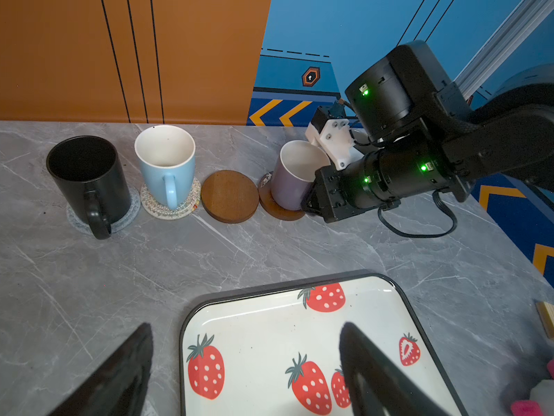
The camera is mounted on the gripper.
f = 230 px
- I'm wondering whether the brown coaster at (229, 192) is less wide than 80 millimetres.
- No.
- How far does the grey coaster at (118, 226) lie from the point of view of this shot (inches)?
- 14.3 inches.
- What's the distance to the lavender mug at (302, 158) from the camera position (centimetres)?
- 42.5 centimetres.
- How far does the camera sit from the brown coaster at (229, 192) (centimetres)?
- 43.5 centimetres.
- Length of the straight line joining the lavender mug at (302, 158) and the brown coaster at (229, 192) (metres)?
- 0.148 metres.
